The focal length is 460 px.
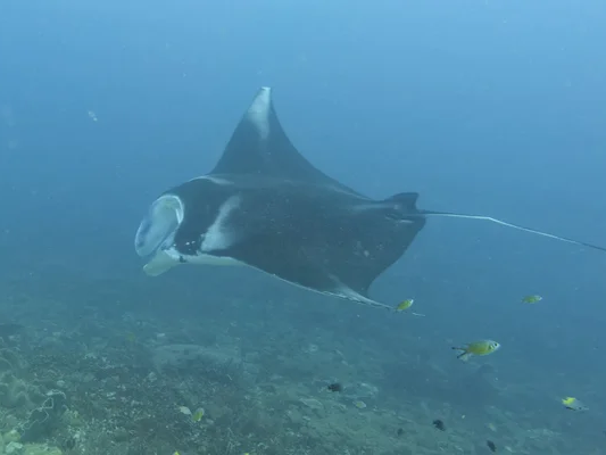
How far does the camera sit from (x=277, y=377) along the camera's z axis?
29.3ft

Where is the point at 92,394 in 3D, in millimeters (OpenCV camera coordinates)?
(-2645, 2095, 5705)

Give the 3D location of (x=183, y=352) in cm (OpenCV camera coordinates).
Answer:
(-231, 241, 882)

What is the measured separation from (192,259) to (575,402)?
4965mm

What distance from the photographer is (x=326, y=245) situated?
210 inches

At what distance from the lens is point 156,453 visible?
15.8 ft

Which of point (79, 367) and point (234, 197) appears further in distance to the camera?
point (79, 367)

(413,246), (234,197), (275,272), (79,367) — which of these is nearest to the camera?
(275,272)

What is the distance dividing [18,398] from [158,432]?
1651mm

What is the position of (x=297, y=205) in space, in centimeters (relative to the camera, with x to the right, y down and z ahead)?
(-7, -27, 571)

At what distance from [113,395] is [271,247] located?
2984 millimetres

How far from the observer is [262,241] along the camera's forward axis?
4953 mm

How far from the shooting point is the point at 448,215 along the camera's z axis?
538 cm

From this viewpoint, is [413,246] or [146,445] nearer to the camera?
[146,445]

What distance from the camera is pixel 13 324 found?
29.8ft

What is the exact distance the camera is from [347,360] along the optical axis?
1138 cm

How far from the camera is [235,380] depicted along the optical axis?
7.94 meters

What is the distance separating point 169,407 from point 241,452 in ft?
3.79

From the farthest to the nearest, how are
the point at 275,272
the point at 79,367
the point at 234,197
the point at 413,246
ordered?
the point at 413,246
the point at 79,367
the point at 234,197
the point at 275,272

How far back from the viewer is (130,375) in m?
6.65

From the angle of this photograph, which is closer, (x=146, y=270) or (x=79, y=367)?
(x=146, y=270)

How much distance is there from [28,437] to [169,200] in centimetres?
287

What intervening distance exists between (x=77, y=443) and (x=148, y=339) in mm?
5156
